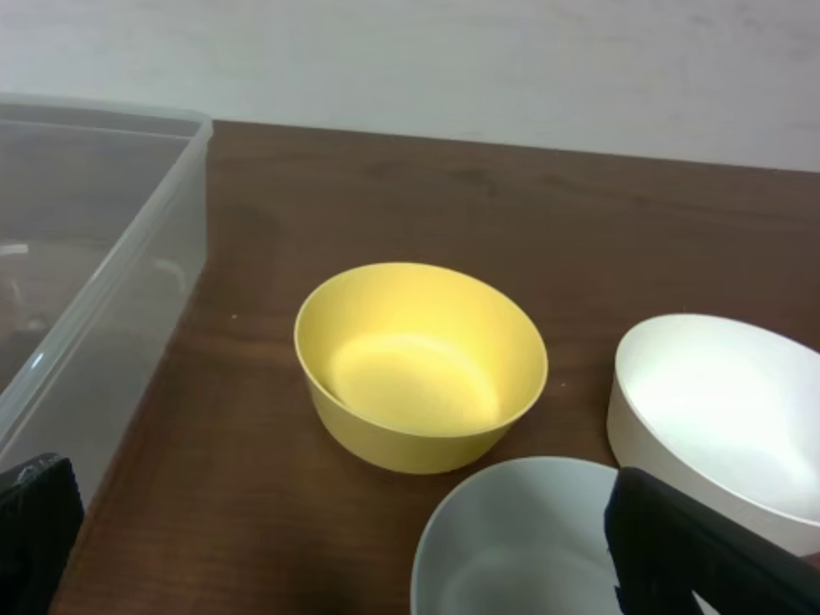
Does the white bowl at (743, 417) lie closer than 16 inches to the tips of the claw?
Yep

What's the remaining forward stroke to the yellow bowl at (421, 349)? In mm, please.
209 millimetres

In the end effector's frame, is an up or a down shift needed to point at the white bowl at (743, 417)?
Down

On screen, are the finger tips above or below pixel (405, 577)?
Above

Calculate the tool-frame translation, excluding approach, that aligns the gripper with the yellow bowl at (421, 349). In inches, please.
Right: 1.9 inches and down: 3.3 inches

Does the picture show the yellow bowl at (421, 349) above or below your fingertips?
Above

